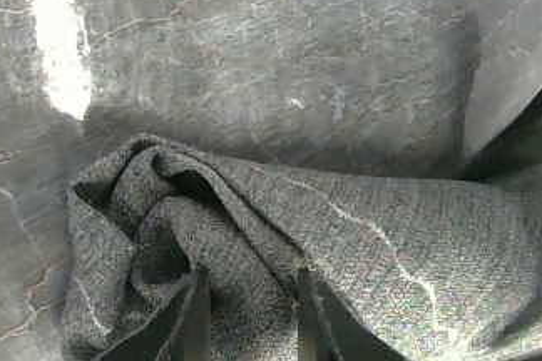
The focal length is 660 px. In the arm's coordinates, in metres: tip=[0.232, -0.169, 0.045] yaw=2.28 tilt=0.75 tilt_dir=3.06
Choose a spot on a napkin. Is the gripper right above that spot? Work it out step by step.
Napkin: pixel (435, 254)
Where the gripper would land: (252, 288)
Error right in the image ≈ 0.053 m
Error up in the image ≈ -0.004 m
Image right, in the arm's axes = (cos(yaw), sin(yaw)) = (cos(2.28), sin(2.28)) = (-0.651, 0.759)
Image up, in the arm's axes = (-sin(yaw), cos(yaw)) = (-0.759, -0.651)
Move = error right * image right + error up * image up = 0.053 * (-0.651, 0.759) + (-0.004) * (-0.759, -0.651) = (-0.031, 0.043) m
New position = tip + move = (0.232, -0.169) + (-0.031, 0.043) = (0.201, -0.126) m
Length of the move = sqrt((-0.031)^2 + 0.043^2) = 0.053 m
Lined up (within 0.02 m)? 0.053 >= 0.02, so no
